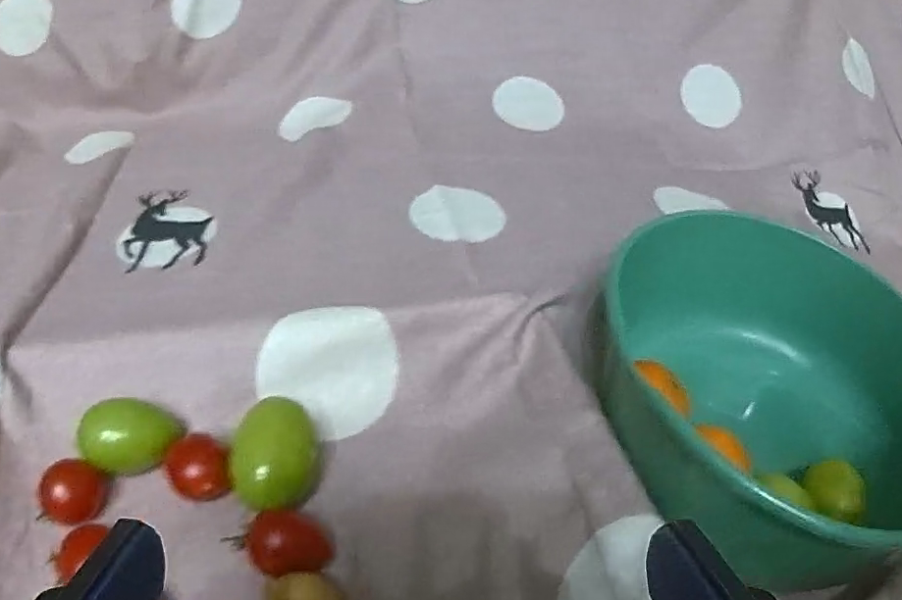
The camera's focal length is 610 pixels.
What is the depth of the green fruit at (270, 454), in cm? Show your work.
Actual span: about 3.5 cm
Edge pixels: (230, 454), (318, 454)
Span in the image = 318 - 230 = 88 px
Depth = focal length * actual span / span in the image = 610 * 3.5 / 88 = 24.3 cm
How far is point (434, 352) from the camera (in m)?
0.29
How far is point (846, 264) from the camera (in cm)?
27.5
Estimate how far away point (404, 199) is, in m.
0.42
